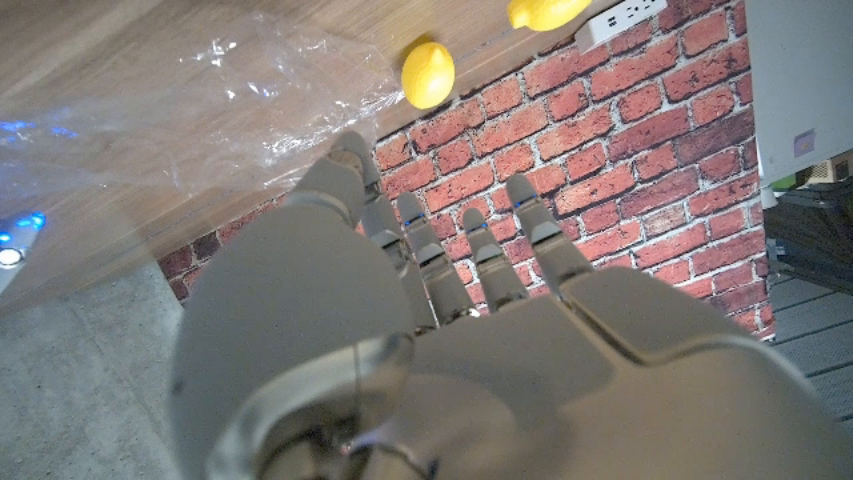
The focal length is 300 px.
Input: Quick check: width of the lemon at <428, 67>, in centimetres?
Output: The physical width of the lemon at <428, 67> comes out to 5.8 centimetres.
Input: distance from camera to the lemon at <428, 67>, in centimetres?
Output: The distance between the lens and the lemon at <428, 67> is 31.5 centimetres.
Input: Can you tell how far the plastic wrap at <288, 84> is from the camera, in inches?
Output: The camera sees the plastic wrap at <288, 84> at a depth of 10.9 inches.
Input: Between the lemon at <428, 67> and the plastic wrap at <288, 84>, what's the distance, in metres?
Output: Measured in 3D, the distance from the lemon at <428, 67> to the plastic wrap at <288, 84> is 0.142 metres.
